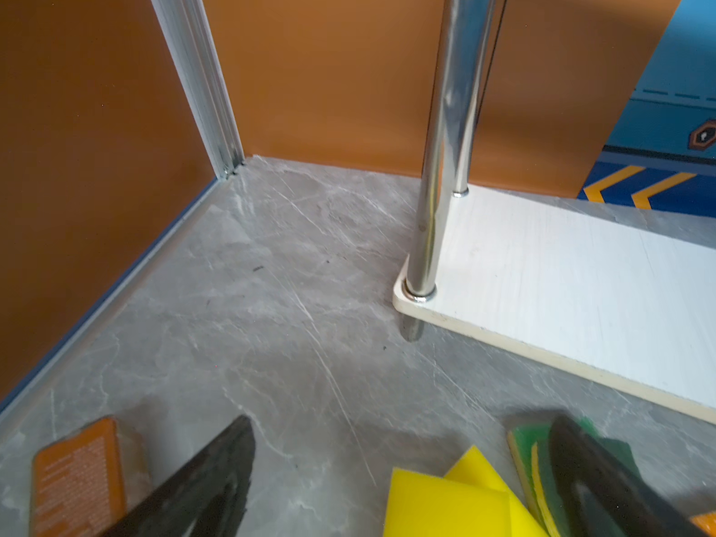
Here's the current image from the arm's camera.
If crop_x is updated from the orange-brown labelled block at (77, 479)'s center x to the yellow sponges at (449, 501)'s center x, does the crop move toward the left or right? right
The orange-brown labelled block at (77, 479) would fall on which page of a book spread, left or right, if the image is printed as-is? left
